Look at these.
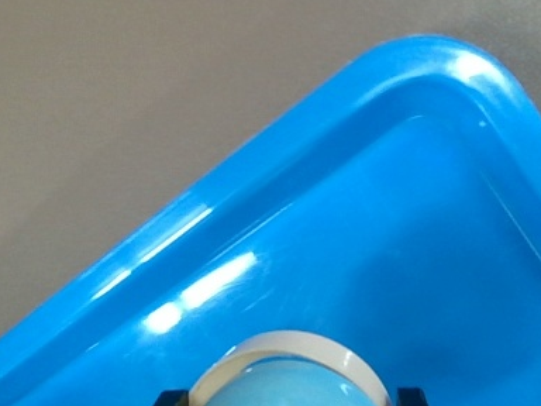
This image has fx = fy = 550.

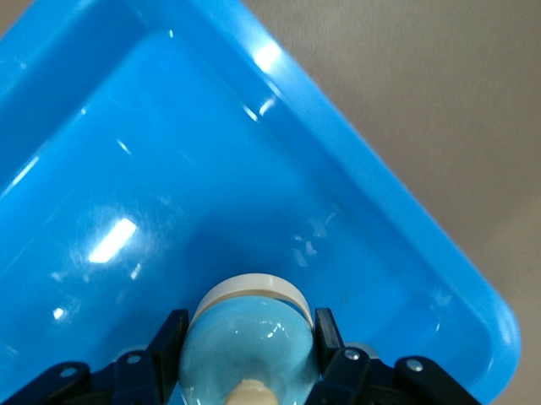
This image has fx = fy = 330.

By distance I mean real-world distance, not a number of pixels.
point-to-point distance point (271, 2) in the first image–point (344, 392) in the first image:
0.153 m.
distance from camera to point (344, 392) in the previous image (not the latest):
0.132 m.
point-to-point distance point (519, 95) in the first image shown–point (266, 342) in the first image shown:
0.107 m.
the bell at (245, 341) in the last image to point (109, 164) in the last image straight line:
0.105 m.
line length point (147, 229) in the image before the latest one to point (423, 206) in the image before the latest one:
0.104 m.
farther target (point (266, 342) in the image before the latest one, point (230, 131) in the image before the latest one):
Point (230, 131) in the image before the latest one.
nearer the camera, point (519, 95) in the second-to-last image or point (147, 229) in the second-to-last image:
Point (519, 95) in the second-to-last image.
